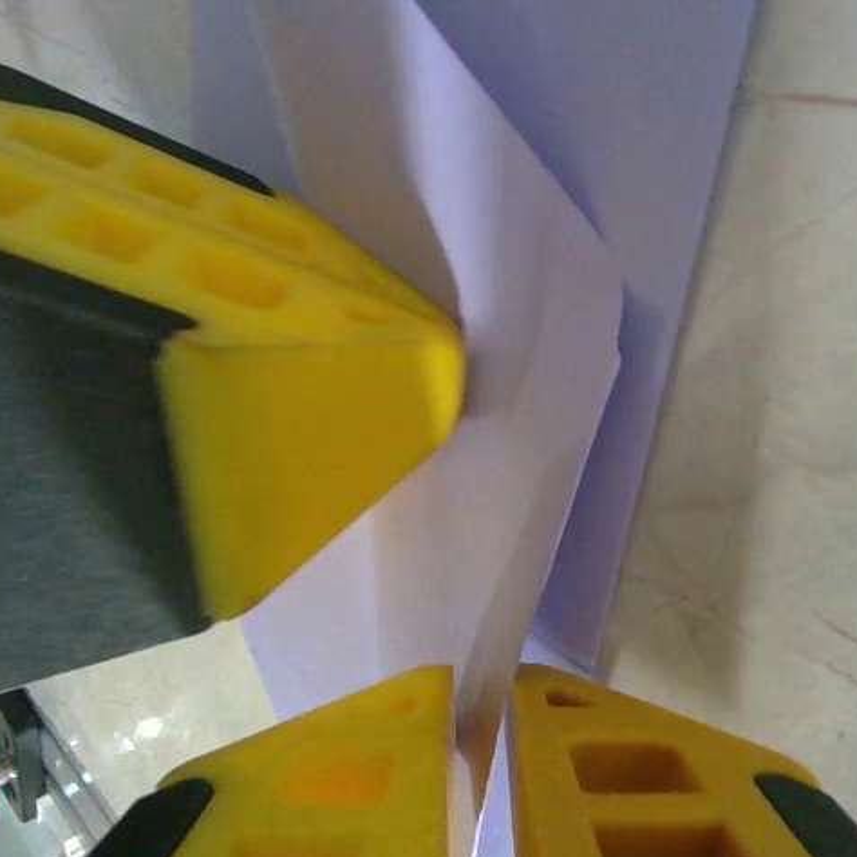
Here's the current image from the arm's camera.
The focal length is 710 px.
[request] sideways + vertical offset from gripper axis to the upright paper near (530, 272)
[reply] Move 0.2 inches right and 2.1 inches up to align with the upright paper near (530, 272).
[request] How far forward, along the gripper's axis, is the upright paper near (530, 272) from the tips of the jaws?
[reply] Approx. 0.6 inches.
